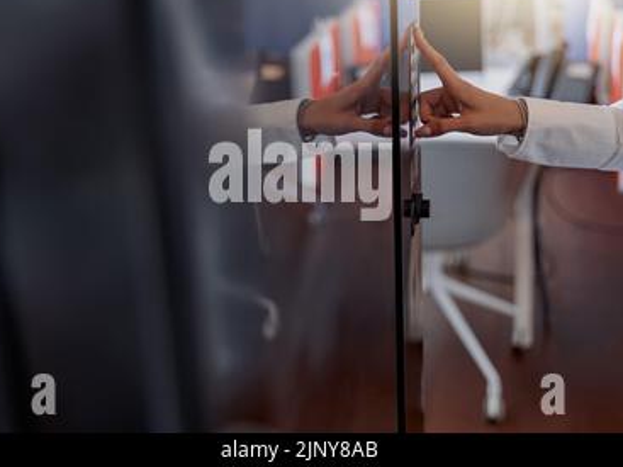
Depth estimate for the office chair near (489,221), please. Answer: The z-distance from the camera to the office chair near (489,221) is 3.15 m.
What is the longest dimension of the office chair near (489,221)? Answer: Taking its longest dimension, the office chair near (489,221) measures about 0.78 m.
